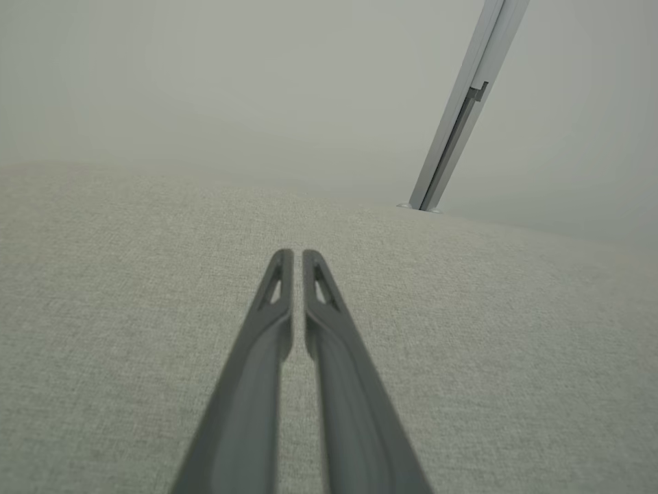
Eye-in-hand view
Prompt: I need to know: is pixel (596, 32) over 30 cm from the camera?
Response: Yes.

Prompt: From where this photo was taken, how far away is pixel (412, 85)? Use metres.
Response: It's 0.620 m away.

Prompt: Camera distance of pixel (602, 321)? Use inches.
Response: About 11.7 in from the camera.

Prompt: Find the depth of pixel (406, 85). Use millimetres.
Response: About 620 mm from the camera.

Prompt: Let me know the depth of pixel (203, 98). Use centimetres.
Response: Around 62.3 cm.

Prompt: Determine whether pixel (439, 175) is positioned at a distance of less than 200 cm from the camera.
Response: Yes.

